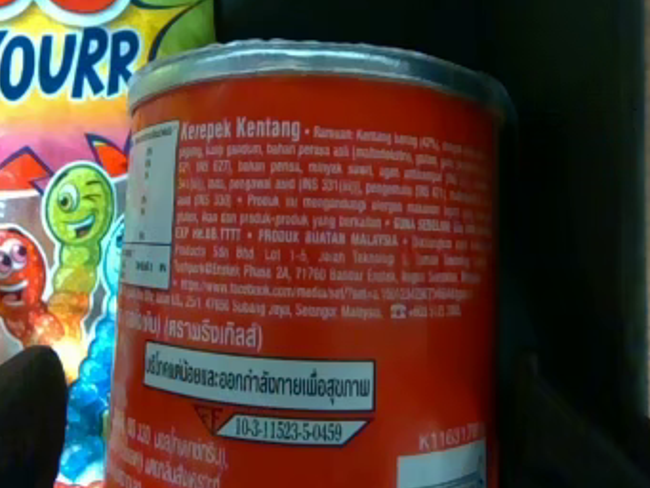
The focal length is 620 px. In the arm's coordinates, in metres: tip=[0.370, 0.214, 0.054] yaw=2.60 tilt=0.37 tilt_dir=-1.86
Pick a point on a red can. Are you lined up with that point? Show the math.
Red can: at (305, 363)
Where the gripper would land: (271, 394)
Gap right in the image ≈ 0.007 m
Gap up in the image ≈ 0.012 m
Image right, in the arm's axes = (cos(yaw), sin(yaw)) = (cos(2.60), sin(2.60)) = (-0.857, 0.516)
Image up, in the arm's axes = (-sin(yaw), cos(yaw)) = (-0.516, -0.857)
Move = gap right × image right + gap up × image up = 0.007 × (-0.857, 0.516) + 0.012 × (-0.516, -0.857) = (-0.012, -0.007) m
New position = tip + move = (0.370, 0.214) + (-0.012, -0.007) = (0.358, 0.207) m
Distance to move = √((-0.012)² + (-0.007)²) = 0.014 m
Lined up (within 0.02 m)? 0.014 < 0.02, so yes
